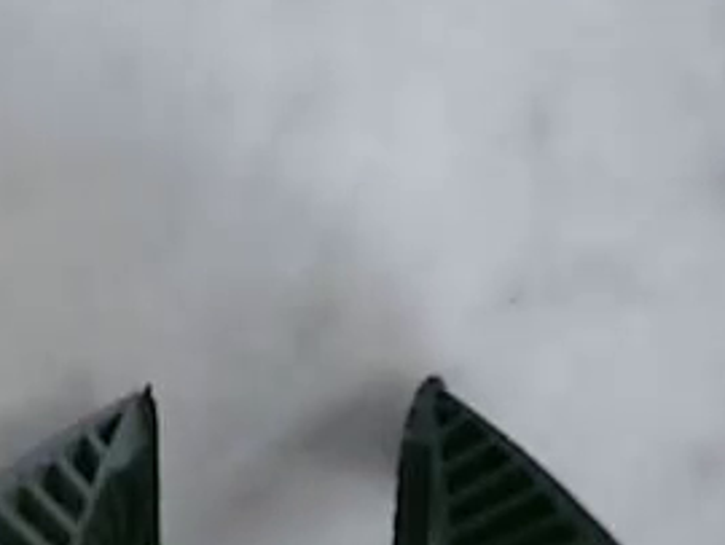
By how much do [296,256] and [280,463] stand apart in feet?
0.076

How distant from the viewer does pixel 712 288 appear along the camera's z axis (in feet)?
0.447

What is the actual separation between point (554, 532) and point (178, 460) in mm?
47

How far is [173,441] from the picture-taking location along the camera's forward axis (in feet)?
0.444

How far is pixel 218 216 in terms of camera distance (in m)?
0.134

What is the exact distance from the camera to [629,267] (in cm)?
13.6

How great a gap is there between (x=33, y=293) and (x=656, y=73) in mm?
72

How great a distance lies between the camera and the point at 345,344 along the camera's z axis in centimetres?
13.5

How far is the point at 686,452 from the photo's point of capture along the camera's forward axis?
137 mm

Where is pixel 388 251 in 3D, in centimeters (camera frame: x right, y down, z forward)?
(0.3, -0.2, 13.5)

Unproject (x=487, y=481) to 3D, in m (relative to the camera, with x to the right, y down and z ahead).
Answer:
(0.011, 0.019, 0.113)

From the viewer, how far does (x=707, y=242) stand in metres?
0.136

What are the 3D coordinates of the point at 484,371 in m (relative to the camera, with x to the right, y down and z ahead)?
(0.013, 0.011, 0.136)

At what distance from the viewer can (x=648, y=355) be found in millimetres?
137

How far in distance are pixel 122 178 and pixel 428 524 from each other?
0.050m

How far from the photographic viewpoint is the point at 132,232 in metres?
0.133

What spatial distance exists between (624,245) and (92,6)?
64 millimetres
